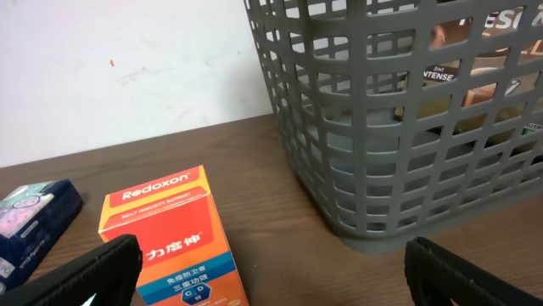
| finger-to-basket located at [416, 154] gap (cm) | 14.8 |
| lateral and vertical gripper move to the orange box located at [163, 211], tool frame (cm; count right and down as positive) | -6.7, 3.3 |
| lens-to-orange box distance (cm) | 16.7 |
